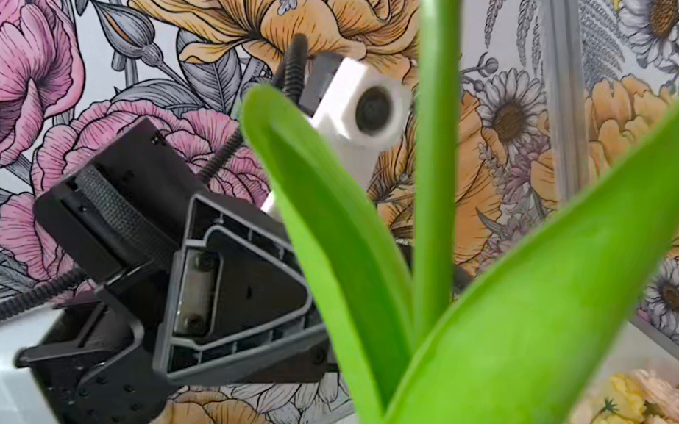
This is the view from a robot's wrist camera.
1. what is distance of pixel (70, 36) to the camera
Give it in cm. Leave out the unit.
57.7
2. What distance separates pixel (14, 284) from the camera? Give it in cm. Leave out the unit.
64.8
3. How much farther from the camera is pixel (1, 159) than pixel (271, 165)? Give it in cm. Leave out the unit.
52.0
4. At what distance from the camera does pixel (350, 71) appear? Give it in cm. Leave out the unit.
22.7
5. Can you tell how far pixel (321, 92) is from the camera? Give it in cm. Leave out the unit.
23.3
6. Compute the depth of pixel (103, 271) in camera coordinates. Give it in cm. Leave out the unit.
28.2
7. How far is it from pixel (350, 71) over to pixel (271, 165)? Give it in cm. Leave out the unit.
15.6
